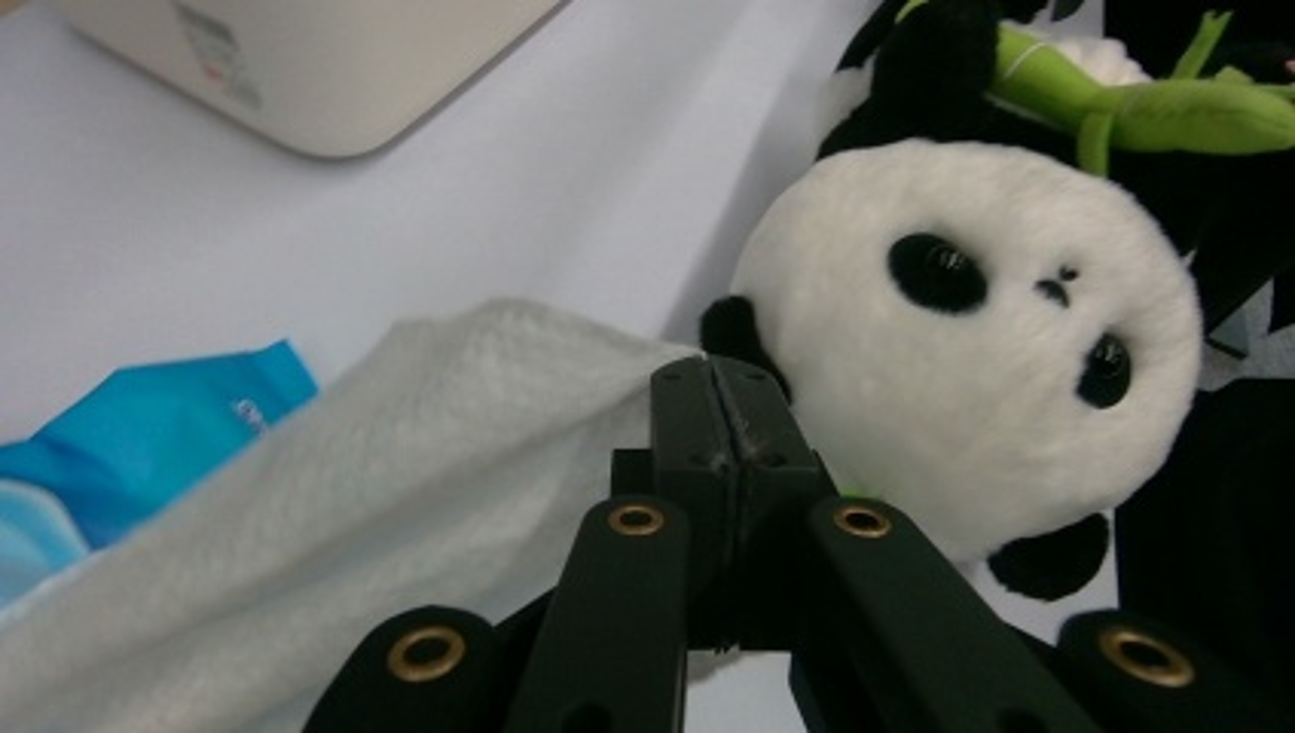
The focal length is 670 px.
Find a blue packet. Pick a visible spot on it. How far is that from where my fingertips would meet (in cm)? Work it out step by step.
Where the fingertips would meet: pixel (704, 411), depth ≈ 11.4 cm
Blue packet: pixel (151, 438), depth ≈ 14.9 cm
Ahead = object depth - fingertip depth = 14.9 - 11.4 = 3.5 cm
Right of the fingertips ≈ -12.2 cm
Down from the fingertips ≈ 0.9 cm
Distance = √(ahead² + right² + down²) = √(3.5² + (-12.2)² + 0.9²) = 12.7 cm
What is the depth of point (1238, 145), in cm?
16.4
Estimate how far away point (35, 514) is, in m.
0.133
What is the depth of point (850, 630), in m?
0.061
